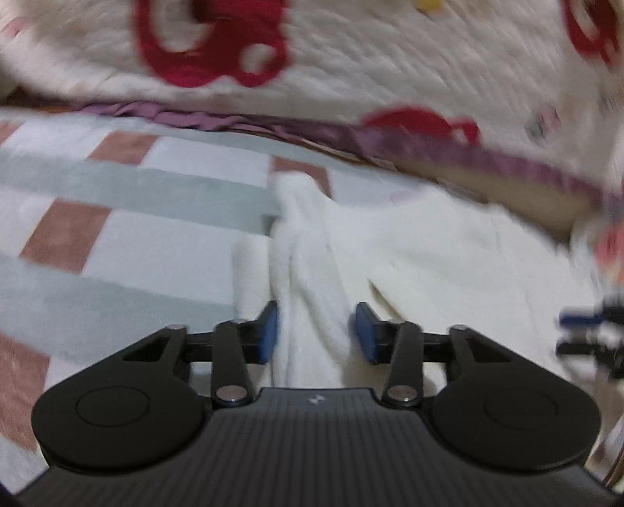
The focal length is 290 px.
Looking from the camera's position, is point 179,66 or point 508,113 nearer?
point 179,66

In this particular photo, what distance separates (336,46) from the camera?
29.0 cm

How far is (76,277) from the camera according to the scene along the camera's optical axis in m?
0.163

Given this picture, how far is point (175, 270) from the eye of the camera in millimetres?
201

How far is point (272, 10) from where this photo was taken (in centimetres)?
25.5

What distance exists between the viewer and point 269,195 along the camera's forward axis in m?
0.292

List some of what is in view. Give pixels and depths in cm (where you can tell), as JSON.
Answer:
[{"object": "white fleece garment", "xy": [448, 265]}, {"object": "checked bedsheet", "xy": [116, 242], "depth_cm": 19.8}]

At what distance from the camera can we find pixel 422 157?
1.302ft

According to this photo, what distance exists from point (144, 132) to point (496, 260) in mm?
437

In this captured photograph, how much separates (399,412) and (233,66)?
1.230 feet

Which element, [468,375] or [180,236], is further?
[180,236]

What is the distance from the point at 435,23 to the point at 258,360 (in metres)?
0.390

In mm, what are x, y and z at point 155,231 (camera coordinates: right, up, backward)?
(-134, 8, -218)

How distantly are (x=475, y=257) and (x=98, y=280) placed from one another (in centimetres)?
31.7

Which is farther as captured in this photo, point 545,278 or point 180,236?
point 545,278

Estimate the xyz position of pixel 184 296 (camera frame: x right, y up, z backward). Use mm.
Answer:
(-92, -39, -189)

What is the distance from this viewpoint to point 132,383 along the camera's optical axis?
5.6 centimetres

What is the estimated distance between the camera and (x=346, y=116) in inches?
13.98
